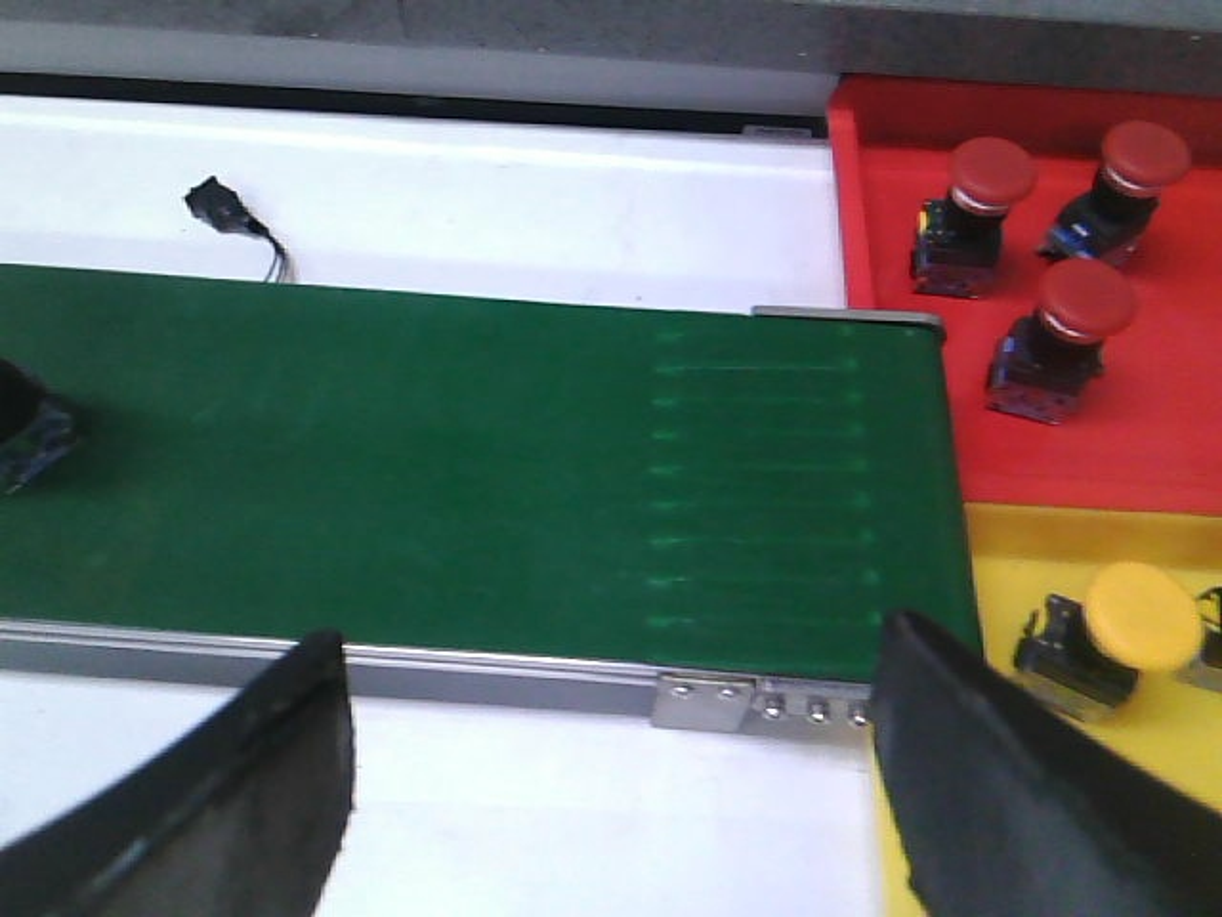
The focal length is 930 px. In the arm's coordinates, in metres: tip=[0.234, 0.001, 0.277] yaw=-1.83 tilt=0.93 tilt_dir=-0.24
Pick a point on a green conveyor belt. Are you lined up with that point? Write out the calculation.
Green conveyor belt: pixel (669, 488)
Where the gripper would land, going straight down: (651, 901)
Offset right in the picture ~ 0.014 m
Offset up in the picture ~ 0.135 m
Picture right, in the arm's axes = (cos(yaw), sin(yaw)) = (cos(-1.83), sin(-1.83)) = (-0.256, -0.967)
Picture up, in the arm's axes = (-sin(yaw), cos(yaw)) = (0.967, -0.256)
Move = offset right * picture right + offset up * picture up = 0.014 * (-0.256, -0.967) + 0.135 * (0.967, -0.256) = (0.127, -0.048) m
Goal = tip + move = (0.234, 0.001) + (0.127, -0.048) = (0.361, -0.047) m
Distance to move = sqrt(0.127**2 + (-0.048)**2) = 0.136 m
Lined up (within 0.02 m)? 0.136 >= 0.02, so no
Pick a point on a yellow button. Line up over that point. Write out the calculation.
Yellow button: pixel (1142, 621)
Where the gripper would land, going straight down: (651, 901)
Offset right in the picture ~ 0.166 m
Offset up in the picture ~ 0.076 m
Picture right, in the arm's axes = (cos(yaw), sin(yaw)) = (cos(-1.83), sin(-1.83)) = (-0.256, -0.967)
Picture up, in the arm's axes = (-sin(yaw), cos(yaw)) = (0.967, -0.256)
Move = offset right * picture right + offset up * picture up = 0.166 * (-0.256, -0.967) + 0.076 * (0.967, -0.256) = (0.031, -0.180) m
Goal = tip + move = (0.234, 0.001) + (0.031, -0.180) = (0.265, -0.179) m
Distance to move = sqrt(0.031**2 + (-0.180)**2) = 0.183 m
Lined up already (within 0.02 m)? 0.183 >= 0.02, so no
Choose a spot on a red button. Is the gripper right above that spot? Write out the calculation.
Red button: pixel (990, 167)
Where the gripper would land, going straight down: (651, 901)
Offset right in the picture ~ 0.163 m
Offset up in the picture ~ 0.281 m
Picture right, in the arm's axes = (cos(yaw), sin(yaw)) = (cos(-1.83), sin(-1.83)) = (-0.256, -0.967)
Picture up, in the arm's axes = (-sin(yaw), cos(yaw)) = (0.967, -0.256)
Move = offset right * picture right + offset up * picture up = 0.163 * (-0.256, -0.967) + 0.281 * (0.967, -0.256) = (0.230, -0.230) m
Goal = tip + move = (0.234, 0.001) + (0.230, -0.230) = (0.464, -0.229) m
Distance to move = sqrt(0.230**2 + (-0.230)**2) = 0.325 m
Lined up (within 0.02 m)? 0.325 >= 0.02, so no
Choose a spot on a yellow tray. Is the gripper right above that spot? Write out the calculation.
Yellow tray: pixel (1033, 553)
Where the gripper would land, going straight down: (651, 901)
Offset right in the picture ~ 0.169 m
Offset up in the picture ~ 0.134 m
Picture right, in the arm's axes = (cos(yaw), sin(yaw)) = (cos(-1.83), sin(-1.83)) = (-0.256, -0.967)
Picture up, in the arm's axes = (-sin(yaw), cos(yaw)) = (0.967, -0.256)
Move = offset right * picture right + offset up * picture up = 0.169 * (-0.256, -0.967) + 0.134 * (0.967, -0.256) = (0.086, -0.198) m
Goal = tip + move = (0.234, 0.001) + (0.086, -0.198) = (0.320, -0.197) m
Distance to move = sqrt(0.086**2 + (-0.198)**2) = 0.216 m
Lined up (within 0.02 m)? 0.216 >= 0.02, so no
